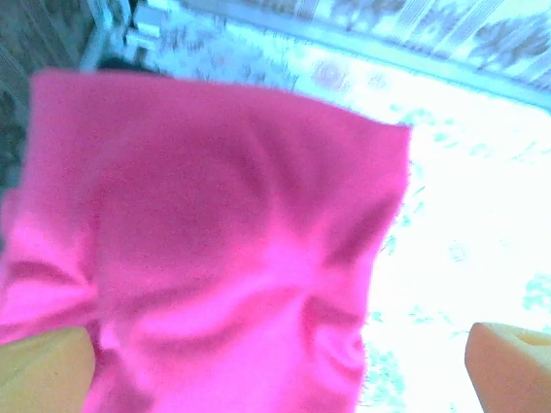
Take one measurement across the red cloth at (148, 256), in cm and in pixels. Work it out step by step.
True span ~ 15.4 cm
Edge pixels: (1, 223), (365, 305)
Apparent span = sqrt((365 - 1)**2 + (305 - 223)**2) = 373 px
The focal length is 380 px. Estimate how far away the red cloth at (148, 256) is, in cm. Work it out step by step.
Depth = focal length * true span / apparent span = 380 * 15.4 / 373 = 15.7 cm
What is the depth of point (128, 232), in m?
0.143
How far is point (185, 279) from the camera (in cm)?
13.8
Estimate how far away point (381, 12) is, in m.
0.336
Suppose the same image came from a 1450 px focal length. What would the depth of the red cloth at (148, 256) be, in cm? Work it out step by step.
Depth = focal length * true span / apparent span = 1450 * 15.4 / 373 = 59.9 cm
